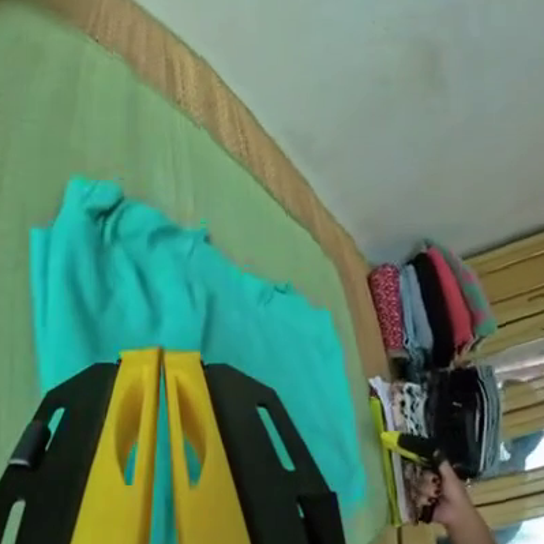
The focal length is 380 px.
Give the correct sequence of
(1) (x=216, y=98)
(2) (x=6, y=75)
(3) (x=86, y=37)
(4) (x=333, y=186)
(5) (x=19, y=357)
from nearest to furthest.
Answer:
(5) (x=19, y=357) < (2) (x=6, y=75) < (3) (x=86, y=37) < (1) (x=216, y=98) < (4) (x=333, y=186)

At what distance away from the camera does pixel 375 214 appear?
146.8 centimetres

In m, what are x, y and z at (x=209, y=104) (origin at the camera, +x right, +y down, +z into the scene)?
(-0.104, -0.328, 0.725)

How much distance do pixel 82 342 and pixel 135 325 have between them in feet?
0.203

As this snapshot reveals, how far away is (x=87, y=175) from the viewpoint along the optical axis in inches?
13.28

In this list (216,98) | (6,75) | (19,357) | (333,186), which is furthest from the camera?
(333,186)

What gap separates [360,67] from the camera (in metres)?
0.911

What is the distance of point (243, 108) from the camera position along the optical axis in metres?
0.915

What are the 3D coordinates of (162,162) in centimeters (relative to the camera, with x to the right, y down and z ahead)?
(-13.0, -14.1, 47.4)

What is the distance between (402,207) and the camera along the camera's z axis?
146.0 cm

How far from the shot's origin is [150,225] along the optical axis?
1.210 ft

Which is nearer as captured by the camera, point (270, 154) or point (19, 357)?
point (19, 357)

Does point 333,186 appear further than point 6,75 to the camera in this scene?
Yes

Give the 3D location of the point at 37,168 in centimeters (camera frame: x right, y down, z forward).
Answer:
(-18.7, -9.7, 28.3)

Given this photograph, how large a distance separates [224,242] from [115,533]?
0.489 meters

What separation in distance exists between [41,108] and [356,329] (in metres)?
0.962

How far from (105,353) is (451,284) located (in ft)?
4.743

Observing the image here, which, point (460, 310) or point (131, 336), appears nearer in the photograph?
point (131, 336)

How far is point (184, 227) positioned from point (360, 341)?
30.65 inches

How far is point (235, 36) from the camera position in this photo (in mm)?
777

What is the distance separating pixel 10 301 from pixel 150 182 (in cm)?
25.1

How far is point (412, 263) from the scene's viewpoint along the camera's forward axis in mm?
1555

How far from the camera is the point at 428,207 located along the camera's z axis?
148.8 cm
